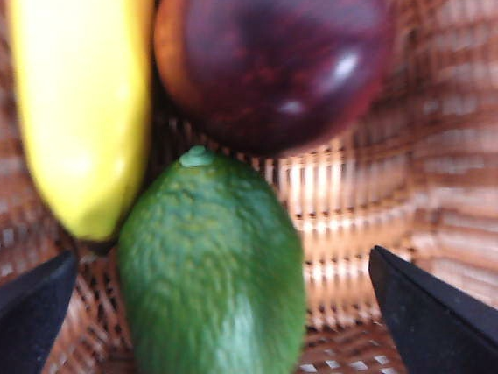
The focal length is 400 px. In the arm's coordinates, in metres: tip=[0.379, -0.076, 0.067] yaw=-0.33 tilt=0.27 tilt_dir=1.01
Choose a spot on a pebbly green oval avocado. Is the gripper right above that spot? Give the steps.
Pebbly green oval avocado: pixel (211, 264)
Where the gripper would land: (227, 259)
Gap right in the picture ~ -0.005 m
Gap up in the picture ~ 0.006 m
Picture right, in the arm's axes = (cos(yaw), sin(yaw)) = (cos(-0.33), sin(-0.33)) = (0.946, -0.324)
Picture up, in the arm's axes = (-sin(yaw), cos(yaw)) = (0.324, 0.946)
Move = gap right * picture right + gap up * picture up = -0.005 * (0.946, -0.324) + 0.006 * (0.324, 0.946) = (-0.003, 0.007) m
New position = tip + move = (0.379, -0.076) + (-0.003, 0.007) = (0.376, -0.069) m
Length of the move = sqrt((-0.003)**2 + 0.007**2) = 0.008 m
Lined up (within 0.02 m)? 0.008 < 0.02, so yes
